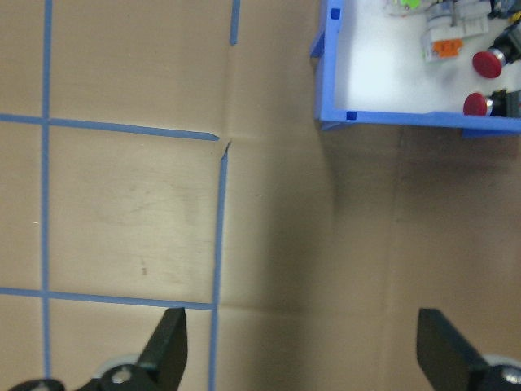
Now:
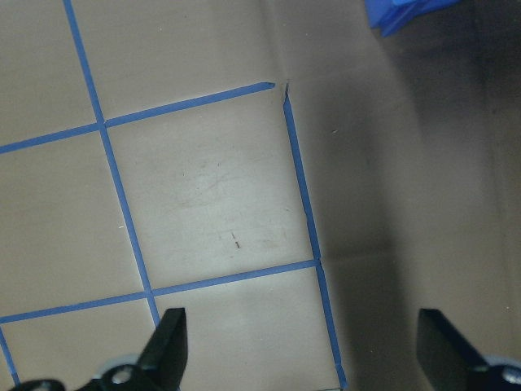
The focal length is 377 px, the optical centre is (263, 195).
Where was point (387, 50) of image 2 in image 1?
[324, 142]
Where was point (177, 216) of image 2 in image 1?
[93, 228]
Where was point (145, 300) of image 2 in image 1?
[39, 299]
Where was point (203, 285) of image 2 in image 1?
[98, 299]
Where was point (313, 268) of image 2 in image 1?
[208, 311]
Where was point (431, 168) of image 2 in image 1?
[333, 252]
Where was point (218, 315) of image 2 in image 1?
[105, 331]
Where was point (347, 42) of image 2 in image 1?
[292, 123]
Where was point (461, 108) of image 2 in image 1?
[370, 209]
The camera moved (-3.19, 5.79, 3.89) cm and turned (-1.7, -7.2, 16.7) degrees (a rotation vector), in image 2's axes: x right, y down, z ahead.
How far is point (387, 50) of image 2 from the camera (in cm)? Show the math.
In image 1: (324, 142)
Lens distortion: small
With the camera's turn undone = (324, 142) rotated by (1.7, 7.2, -16.7) degrees = (353, 106)
Disparity in y = 106 - 50 = 56 px
Pixels from centre = 106 - 195 = -89 px
Depth = (focal length * move down - pixels from centre * move ahead) / disparity = (377 * 5.79 - (-89) * 3.89) / 56 = (2182.83 - (-346.21)) / 56 = 2529.04 / 56 = 45.2 cm
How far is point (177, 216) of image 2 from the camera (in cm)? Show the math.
In image 1: (93, 228)
Lens distortion: small
With the camera's turn undone = (93, 228) rotated by (1.7, 7.2, -16.7) degrees = (161, 254)
Disparity in y = 254 - 216 = 38 px
Pixels from centre = 254 - 195 = 59 px
Depth = (focal length * move down - pixels from centre * move ahead) / disparity = (377 * 5.79 - 59 * 3.89) / 38 = (2182.83 - 229.51) / 38 = 1953.32 / 38 = 51.4 cm
